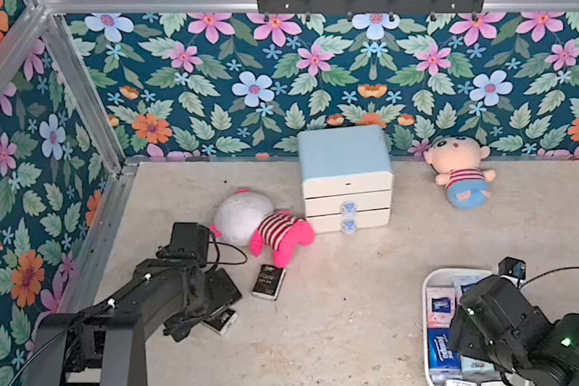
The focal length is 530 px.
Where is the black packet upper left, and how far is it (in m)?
(270, 280), 1.006 m
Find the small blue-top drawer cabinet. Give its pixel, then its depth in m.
(347, 171), 0.990 m
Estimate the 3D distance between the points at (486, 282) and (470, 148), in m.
0.559
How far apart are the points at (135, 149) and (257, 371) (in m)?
0.641
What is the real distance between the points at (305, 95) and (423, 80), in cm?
25.2
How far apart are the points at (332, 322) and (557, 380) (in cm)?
49.2
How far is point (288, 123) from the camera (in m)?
1.194
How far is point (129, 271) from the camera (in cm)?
104.5
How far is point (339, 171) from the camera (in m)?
0.989
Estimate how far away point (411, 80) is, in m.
1.107
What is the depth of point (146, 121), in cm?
118.3
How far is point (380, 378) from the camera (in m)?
0.906
